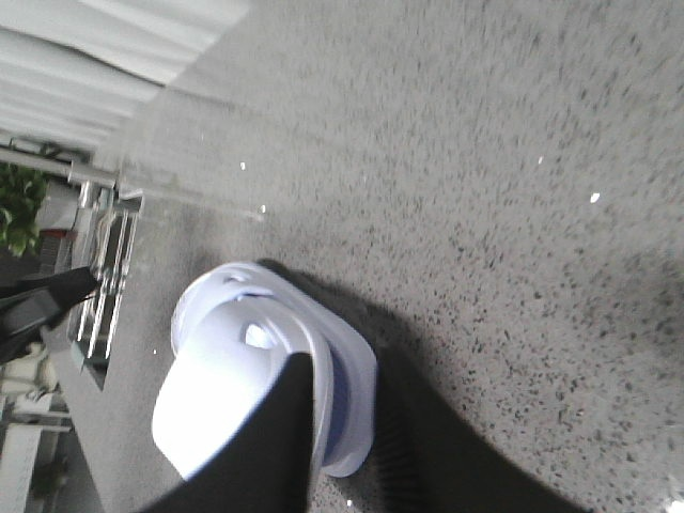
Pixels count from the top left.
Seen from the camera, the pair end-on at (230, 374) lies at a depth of 0.241 meters.
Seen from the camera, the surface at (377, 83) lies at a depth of 0.343 meters.
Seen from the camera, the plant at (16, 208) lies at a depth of 1.494 meters.
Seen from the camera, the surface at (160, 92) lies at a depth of 0.931 meters.
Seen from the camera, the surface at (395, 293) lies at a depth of 0.287 meters.
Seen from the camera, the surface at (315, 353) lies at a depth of 0.247 meters.
